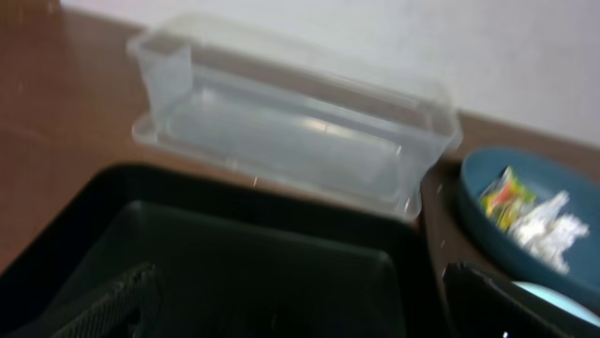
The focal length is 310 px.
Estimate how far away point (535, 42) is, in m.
0.493
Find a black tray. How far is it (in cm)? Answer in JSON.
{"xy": [279, 266], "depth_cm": 25.1}
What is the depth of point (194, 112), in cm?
36.9
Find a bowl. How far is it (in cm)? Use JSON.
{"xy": [545, 176], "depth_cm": 38.5}
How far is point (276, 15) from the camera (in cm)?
52.9
